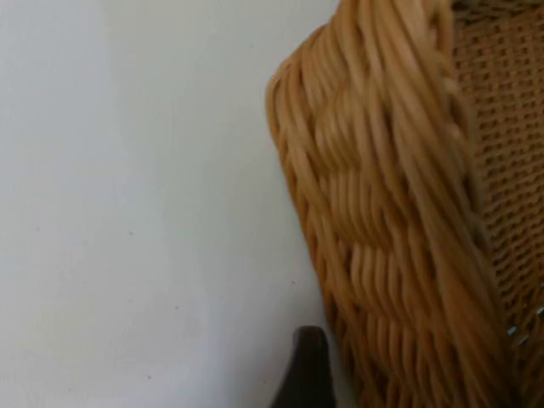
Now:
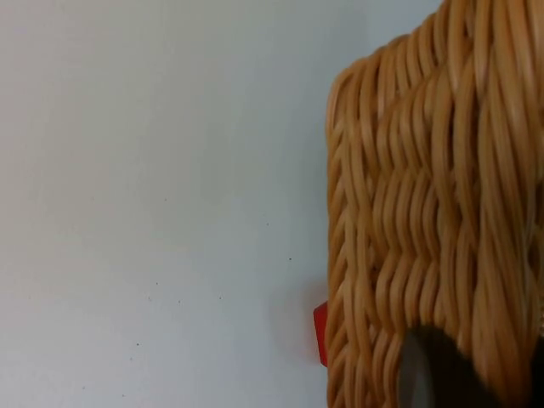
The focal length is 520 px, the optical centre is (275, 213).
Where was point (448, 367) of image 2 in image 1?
on the gripper
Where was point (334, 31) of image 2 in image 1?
out of view
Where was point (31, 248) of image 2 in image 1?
out of view
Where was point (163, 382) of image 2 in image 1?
out of view
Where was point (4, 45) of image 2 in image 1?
out of view
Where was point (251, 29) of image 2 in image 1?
out of view
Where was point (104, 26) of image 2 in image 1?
out of view
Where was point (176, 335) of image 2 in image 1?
out of view
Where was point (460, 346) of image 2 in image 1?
on the gripper
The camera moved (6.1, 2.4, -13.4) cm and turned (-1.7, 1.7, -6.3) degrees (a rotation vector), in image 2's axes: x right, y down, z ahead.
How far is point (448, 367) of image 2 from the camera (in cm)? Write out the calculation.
Match in image 1: it moves with the camera, so can't triangulate
Depth by eye ≈ 9.6 cm
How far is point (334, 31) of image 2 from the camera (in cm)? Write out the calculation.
Match in image 1: out of view, so can't triangulate
Depth by eye ≈ 38.3 cm
